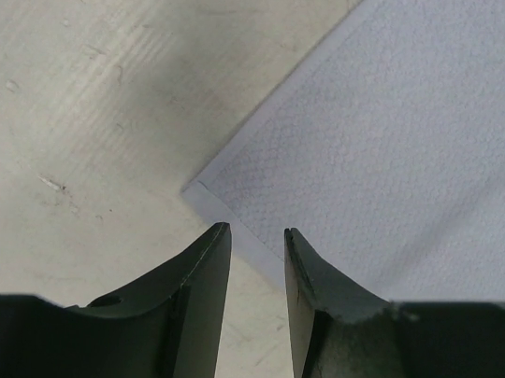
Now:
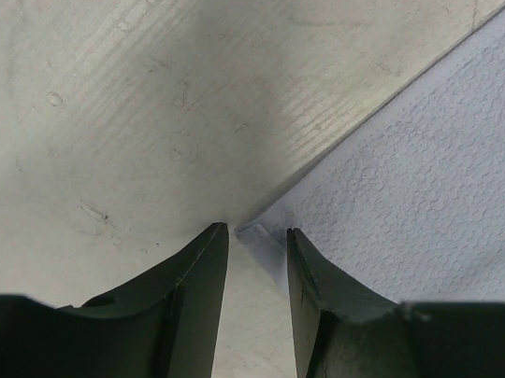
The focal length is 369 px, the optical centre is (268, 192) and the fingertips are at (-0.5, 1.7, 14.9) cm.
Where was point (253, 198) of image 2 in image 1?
[190, 163]
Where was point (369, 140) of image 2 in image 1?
[282, 103]
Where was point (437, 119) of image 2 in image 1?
[334, 82]
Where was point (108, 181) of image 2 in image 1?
[63, 155]
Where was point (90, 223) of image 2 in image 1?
[50, 194]
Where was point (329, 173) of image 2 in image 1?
[252, 134]
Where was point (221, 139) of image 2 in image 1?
[155, 113]
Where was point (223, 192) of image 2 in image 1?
[163, 158]
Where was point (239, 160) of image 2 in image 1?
[174, 129]
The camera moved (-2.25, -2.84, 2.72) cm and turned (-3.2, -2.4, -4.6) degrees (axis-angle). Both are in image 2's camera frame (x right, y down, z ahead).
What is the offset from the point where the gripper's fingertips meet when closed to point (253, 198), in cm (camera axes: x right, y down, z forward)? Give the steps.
Match in image 1: (190, 163)
Lens distortion: small
Corrected for the turn = (190, 163) rotated by (3.2, 2.4, 4.6) degrees = (209, 137)
Disparity in y = 137 − 198 = -61 px
Pixels from centre = 137 − 192 = -55 px
Depth = (focal length × move down − pixels from centre × move ahead) ÷ disparity = (369 × (-2.84) − (-55) × 2.72) ÷ (-61) = (-1047.96 − (-149.6)) ÷ (-61) = -898.36 ÷ (-61) = 14.7 cm
Right of the camera = (x − centre x) × depth ÷ focal length = (253 − 268) × 14.7 ÷ 369 = -0.6 cm
Down from the camera = (y − centre y) × depth ÷ focal length = (198 − 192) × 14.7 ÷ 369 = 0.2 cm
From the fingertips = (right, down, depth) − fingertips = (-0.6, 0.2, 14.7) − (-0.5, 1.7, 14.9) = (-0.1, -1.5, -0.2) cm
Between the fingers? maybe
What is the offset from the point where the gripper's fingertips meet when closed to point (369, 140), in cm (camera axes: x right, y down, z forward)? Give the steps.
Match in image 1: (282, 103)
Lens distortion: small
Corrected for the turn = (282, 103) rotated by (3.2, 2.4, 4.6) degrees = (306, 83)
Disparity in x = 306 − 369 = -63 px
Pixels from centre = 306 − 268 = 38 px
Depth = (focal length × move right − pixels from centre × move ahead) ÷ disparity = (369 × (-2.25) − 38 × 2.72) ÷ (-63) = (-830.25 − 103.36) ÷ (-63) = -933.61 ÷ (-63) = 14.8 cm
Right of the camera = (x − centre x) × depth ÷ focal length = (369 − 268) × 14.8 ÷ 369 = 4.1 cm
Down from the camera = (y − centre y) × depth ÷ focal length = (140 − 192) × 14.8 ÷ 369 = -2.1 cm
From the fingertips = (right, down, depth) − fingertips = (4.1, -2.1, 14.8) − (-0.5, 1.7, 14.9) = (4.6, -3.8, -0.1) cm
Between the fingers? no
